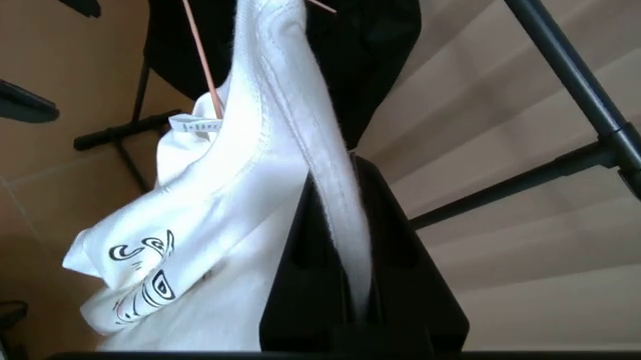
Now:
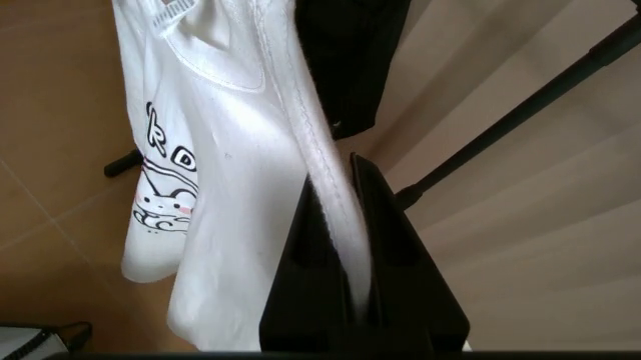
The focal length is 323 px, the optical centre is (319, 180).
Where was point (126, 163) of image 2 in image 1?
[99, 139]
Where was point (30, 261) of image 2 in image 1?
out of view
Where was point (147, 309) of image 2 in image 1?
[90, 294]
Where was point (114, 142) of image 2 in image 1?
[92, 115]
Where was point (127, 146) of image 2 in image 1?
[108, 122]
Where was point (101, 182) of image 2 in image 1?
[69, 153]
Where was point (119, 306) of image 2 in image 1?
[60, 287]
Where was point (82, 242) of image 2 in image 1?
[34, 212]
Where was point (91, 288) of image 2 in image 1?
[33, 263]
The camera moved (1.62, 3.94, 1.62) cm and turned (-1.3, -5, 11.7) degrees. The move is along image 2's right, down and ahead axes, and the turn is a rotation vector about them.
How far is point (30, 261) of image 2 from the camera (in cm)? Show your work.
In image 1: out of view, so can't triangulate
Depth by eye ≈ 90.4 cm
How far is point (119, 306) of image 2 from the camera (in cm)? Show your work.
In image 1: (60, 287)
Lens distortion: too large to triangulate
Depth by eye ≈ 94.9 cm
